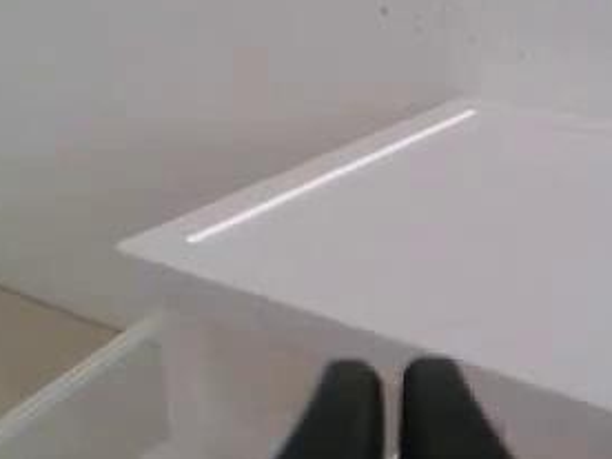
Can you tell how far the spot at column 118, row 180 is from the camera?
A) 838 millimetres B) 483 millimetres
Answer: A) 838 millimetres
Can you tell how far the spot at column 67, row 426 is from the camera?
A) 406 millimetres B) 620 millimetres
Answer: A) 406 millimetres
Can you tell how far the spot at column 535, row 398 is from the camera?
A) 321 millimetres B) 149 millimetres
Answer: A) 321 millimetres
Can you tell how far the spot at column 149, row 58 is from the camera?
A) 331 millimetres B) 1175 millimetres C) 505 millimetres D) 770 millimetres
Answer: D) 770 millimetres
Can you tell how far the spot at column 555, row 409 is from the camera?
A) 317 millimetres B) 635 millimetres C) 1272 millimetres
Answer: A) 317 millimetres
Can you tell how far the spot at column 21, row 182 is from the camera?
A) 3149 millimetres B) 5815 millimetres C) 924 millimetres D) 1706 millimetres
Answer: C) 924 millimetres
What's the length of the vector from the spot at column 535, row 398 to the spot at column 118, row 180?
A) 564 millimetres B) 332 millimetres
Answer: A) 564 millimetres
